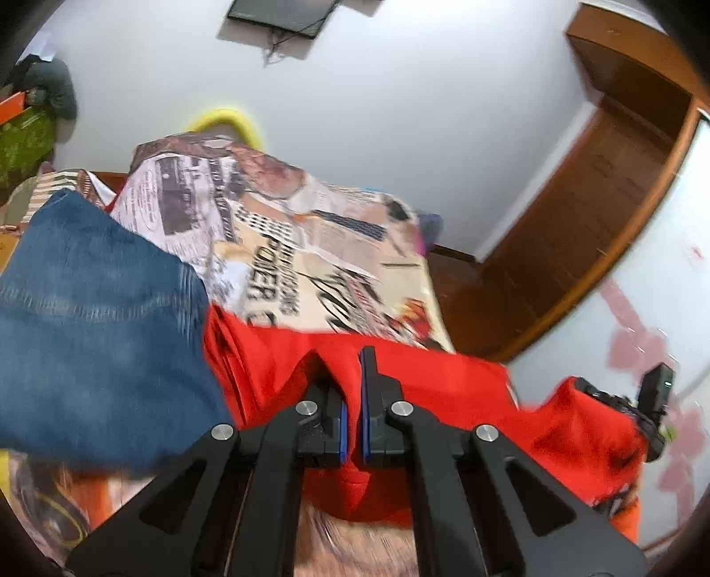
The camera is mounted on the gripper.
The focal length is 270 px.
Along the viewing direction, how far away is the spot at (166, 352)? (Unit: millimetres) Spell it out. one hundred sixty-one millimetres
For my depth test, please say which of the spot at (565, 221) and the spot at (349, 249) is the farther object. the spot at (565, 221)
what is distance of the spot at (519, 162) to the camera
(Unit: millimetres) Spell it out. one thousand five hundred thirty-four millimetres
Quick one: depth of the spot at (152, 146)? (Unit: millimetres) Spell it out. three hundred sixty-five millimetres
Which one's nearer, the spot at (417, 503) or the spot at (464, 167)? the spot at (417, 503)
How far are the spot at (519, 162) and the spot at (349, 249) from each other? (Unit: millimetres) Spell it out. one thousand seven hundred six millimetres
